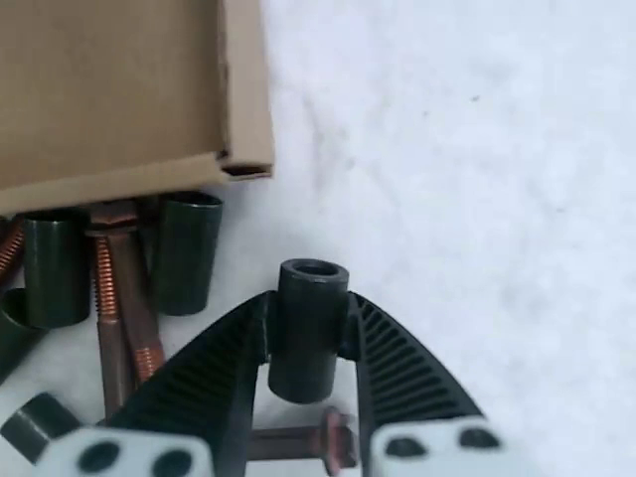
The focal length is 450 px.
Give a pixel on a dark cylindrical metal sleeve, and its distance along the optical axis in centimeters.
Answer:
(306, 343), 11.8 centimeters

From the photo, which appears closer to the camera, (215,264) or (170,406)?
(170,406)

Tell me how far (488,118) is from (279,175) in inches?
2.40

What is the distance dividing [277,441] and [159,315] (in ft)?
0.19

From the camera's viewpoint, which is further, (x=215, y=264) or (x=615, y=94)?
(x=215, y=264)

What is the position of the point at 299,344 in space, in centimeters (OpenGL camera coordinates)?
(-0.8, -2.8, -11.9)

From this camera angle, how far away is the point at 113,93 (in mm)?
136

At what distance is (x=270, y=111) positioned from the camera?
0.12m

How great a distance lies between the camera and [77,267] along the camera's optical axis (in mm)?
137

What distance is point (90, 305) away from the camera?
0.499 ft

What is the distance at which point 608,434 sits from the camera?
0.446 ft

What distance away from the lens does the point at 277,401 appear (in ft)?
0.49

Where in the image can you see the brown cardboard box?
[246, 110]

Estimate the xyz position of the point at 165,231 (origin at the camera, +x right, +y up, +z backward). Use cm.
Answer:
(-4.7, 0.2, -12.8)

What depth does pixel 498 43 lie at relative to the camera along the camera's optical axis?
0.12 metres

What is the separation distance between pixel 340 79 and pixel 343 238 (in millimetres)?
46

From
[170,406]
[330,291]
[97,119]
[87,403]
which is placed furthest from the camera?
[87,403]

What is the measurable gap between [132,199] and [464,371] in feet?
0.37

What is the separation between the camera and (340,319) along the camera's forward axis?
0.393ft
